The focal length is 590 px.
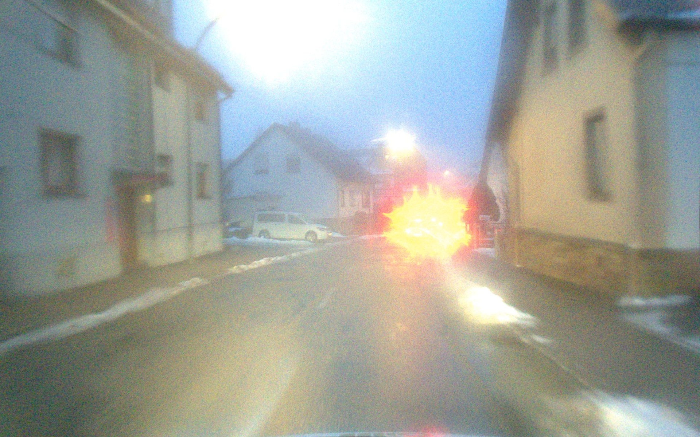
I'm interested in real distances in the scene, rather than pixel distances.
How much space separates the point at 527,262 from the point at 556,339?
9860mm

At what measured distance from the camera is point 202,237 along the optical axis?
21.2m

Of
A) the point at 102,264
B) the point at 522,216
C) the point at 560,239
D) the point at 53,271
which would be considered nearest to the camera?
the point at 53,271

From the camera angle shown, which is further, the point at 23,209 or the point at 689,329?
the point at 23,209

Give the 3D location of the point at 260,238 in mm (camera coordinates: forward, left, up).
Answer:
(33999, 5489, -1289)

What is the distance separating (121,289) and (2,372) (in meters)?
6.21

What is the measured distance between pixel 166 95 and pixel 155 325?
10.8m

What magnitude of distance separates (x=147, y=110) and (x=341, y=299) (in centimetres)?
834

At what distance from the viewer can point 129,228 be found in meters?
15.6

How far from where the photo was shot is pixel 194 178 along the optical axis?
2042cm

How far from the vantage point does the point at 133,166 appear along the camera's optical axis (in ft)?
51.4

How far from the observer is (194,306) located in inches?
401

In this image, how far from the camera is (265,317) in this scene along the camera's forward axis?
30.4 feet

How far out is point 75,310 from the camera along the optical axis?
9603 millimetres

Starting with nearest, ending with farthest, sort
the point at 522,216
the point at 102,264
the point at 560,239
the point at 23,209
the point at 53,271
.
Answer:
the point at 23,209
the point at 53,271
the point at 102,264
the point at 560,239
the point at 522,216

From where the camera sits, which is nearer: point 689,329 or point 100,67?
point 689,329

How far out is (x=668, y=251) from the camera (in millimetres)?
9562

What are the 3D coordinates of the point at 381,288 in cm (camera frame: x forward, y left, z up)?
(1312, -58, -157)

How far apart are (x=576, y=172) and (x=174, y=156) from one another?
1174cm

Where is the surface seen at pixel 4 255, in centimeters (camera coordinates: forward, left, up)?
(951, 568, -62)

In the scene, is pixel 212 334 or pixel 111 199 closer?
pixel 212 334

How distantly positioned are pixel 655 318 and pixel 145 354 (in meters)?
6.92

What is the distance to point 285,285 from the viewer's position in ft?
44.4
